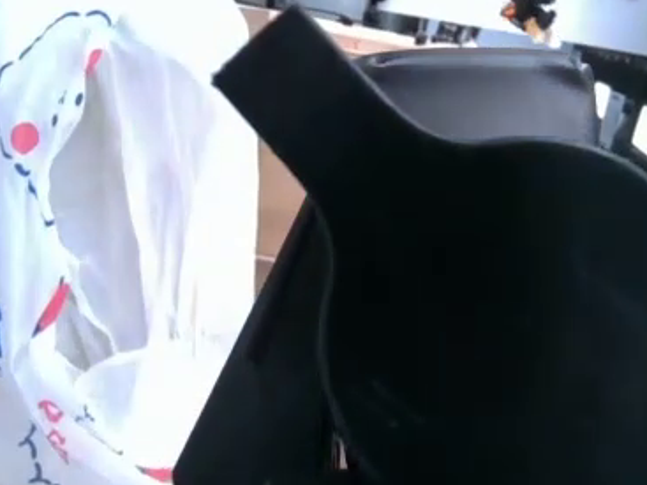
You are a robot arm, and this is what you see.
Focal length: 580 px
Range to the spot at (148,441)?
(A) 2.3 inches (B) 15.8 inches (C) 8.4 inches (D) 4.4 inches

B

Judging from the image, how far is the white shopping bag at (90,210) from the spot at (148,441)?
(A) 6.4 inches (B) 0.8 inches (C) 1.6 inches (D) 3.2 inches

A

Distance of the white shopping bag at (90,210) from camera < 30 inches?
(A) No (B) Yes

B

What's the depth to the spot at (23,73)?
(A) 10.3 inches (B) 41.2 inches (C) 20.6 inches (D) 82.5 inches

A

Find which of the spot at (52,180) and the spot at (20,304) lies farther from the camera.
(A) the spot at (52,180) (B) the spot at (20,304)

A

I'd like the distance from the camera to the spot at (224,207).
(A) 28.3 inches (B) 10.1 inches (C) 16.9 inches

C

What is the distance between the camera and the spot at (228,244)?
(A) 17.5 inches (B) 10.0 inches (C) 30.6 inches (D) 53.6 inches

A

